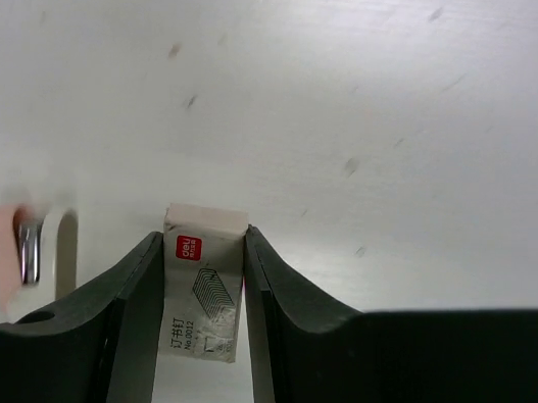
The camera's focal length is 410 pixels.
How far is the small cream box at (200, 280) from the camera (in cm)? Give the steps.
Physical size ~ 5.1 cm
Opposite edges: (194, 356), (207, 208)
Size in pixels = sqrt((207 - 194)**2 + (356 - 208)**2) = 149 px
Distance = focal length * physical size / size in pixels = 410 * 5.1 / 149 = 14.0 cm
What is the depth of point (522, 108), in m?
0.199
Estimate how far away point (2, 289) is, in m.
0.206
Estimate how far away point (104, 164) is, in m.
0.215
